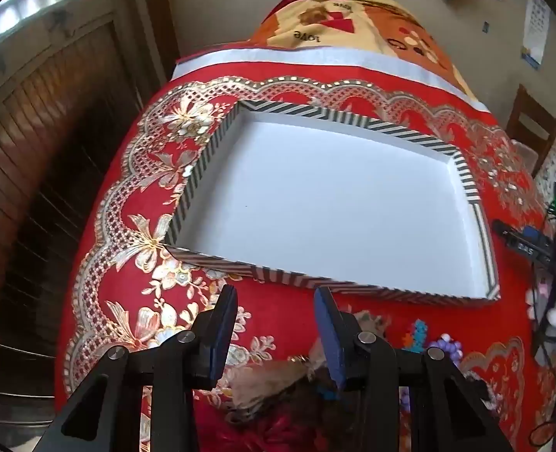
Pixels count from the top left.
### Along the viewing direction, how far away is point (280, 246) in cm? Round it. Answer in JSON.
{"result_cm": 22}

### How far is point (398, 156) located from point (461, 348) in cm? Round it. Answer in JSON.
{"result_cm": 25}

### Which is farther from the spot the photo was taken from, point (101, 309) or point (398, 156)? Answer in JSON.
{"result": "point (398, 156)"}

### How far is point (376, 95) from me, looking through this camera in cm? Round it. Answer in JSON.
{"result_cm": 33}

